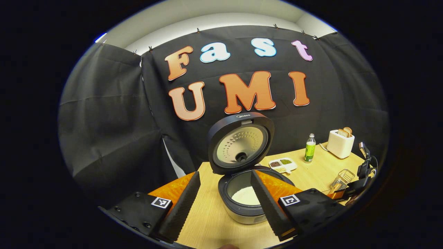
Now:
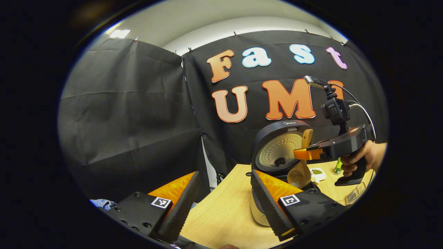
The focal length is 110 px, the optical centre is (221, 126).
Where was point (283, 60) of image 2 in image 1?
[243, 54]
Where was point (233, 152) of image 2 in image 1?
[197, 150]
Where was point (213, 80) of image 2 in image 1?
[170, 78]
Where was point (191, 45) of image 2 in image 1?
[153, 44]
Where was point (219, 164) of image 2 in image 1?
[186, 164]
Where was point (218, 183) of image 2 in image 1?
hidden
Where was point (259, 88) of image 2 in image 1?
[216, 83]
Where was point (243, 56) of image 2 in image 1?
[202, 51]
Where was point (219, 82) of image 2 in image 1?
[176, 79]
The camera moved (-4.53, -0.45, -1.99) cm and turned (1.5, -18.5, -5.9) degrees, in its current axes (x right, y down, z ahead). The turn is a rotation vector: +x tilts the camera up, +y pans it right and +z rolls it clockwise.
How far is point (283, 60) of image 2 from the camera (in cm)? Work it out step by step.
Match in image 1: (243, 54)
Lens distortion: too large to triangulate
Estimated depth ≈ 58.5 cm
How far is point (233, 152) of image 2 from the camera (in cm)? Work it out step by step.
Match in image 1: (197, 150)
Lens distortion: too large to triangulate
Estimated depth ≈ 100.3 cm
